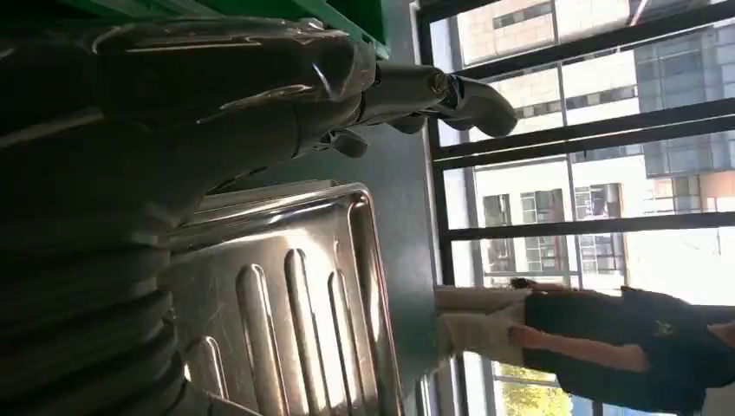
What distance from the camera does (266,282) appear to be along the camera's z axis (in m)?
0.254

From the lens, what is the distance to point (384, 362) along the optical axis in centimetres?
35.6

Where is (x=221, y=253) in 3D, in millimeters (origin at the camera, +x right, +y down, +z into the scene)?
(-89, 25, 217)

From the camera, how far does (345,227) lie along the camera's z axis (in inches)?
13.05

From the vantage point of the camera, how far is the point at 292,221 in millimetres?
281

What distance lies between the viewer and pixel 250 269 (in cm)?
24.0

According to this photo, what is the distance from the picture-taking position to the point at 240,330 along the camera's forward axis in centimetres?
22.8

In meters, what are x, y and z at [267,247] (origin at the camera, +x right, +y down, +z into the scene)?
(-0.073, 0.026, 0.257)

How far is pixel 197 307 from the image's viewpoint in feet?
0.651

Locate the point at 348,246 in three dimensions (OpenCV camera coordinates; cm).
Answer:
(-2.2, 3.2, 33.4)

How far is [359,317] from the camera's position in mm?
342

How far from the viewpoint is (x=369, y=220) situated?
0.342 m
